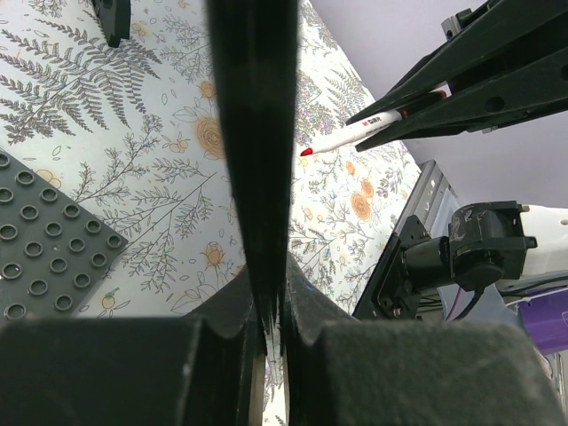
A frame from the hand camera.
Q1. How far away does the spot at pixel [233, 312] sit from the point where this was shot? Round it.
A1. 8 centimetres

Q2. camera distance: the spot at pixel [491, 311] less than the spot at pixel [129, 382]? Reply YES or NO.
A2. NO

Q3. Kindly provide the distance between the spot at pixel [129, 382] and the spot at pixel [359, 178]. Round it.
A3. 48 centimetres

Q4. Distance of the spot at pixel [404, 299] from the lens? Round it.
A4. 44 centimetres

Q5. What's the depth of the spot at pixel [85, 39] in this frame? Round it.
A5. 28 centimetres

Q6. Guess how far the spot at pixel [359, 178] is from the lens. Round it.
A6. 49 centimetres

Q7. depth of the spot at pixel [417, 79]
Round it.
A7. 19 centimetres

